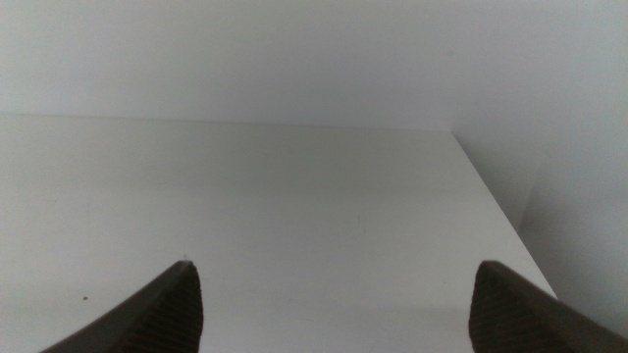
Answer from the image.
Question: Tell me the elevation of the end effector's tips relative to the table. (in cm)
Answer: Approximately 16.2 cm

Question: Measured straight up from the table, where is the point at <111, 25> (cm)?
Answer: Approximately 13.2 cm

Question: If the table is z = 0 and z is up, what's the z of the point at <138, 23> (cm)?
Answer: Approximately 13.6 cm

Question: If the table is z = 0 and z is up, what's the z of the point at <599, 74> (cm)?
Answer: Approximately 10.7 cm

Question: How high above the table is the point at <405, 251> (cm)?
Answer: Approximately 0.0 cm

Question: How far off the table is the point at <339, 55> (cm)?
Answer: Approximately 10.7 cm

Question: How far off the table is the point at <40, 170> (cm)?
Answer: Approximately 0.0 cm

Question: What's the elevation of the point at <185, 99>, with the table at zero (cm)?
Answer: Approximately 3.7 cm

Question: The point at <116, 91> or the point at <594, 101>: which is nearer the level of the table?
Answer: The point at <116, 91>

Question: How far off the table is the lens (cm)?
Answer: Approximately 24.8 cm

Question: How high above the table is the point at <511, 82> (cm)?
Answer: Approximately 8.0 cm

